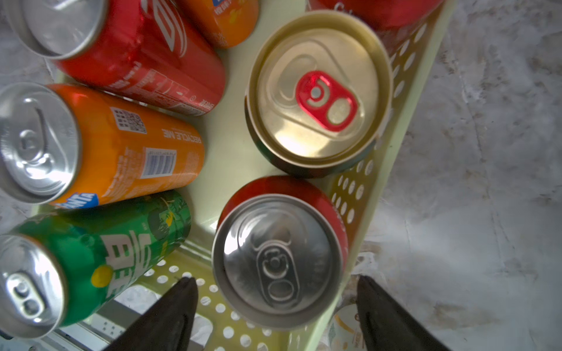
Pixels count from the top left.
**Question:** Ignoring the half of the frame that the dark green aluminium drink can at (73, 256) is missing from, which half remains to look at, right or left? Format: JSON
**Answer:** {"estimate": "left"}

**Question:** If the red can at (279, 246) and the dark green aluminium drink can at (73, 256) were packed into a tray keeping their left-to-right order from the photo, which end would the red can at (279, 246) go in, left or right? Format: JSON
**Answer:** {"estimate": "right"}

